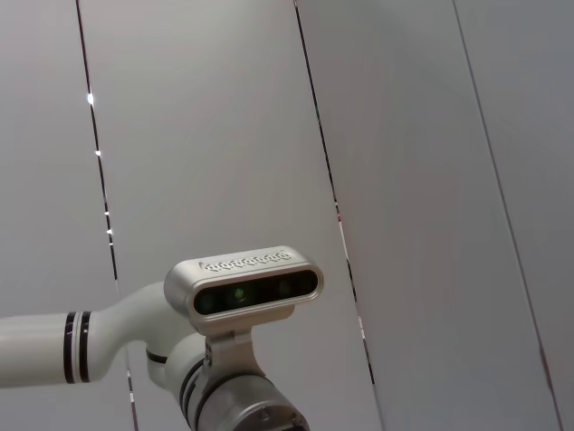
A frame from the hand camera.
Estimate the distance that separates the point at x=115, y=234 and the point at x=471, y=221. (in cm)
approximately 54.5 cm

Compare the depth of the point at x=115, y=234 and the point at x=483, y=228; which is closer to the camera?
the point at x=483, y=228

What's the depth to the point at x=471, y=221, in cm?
approximately 70.1 cm

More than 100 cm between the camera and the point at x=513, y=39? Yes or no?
no

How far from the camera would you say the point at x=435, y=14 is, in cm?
approximately 71.9 cm

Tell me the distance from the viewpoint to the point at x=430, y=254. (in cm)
approximately 78.6 cm

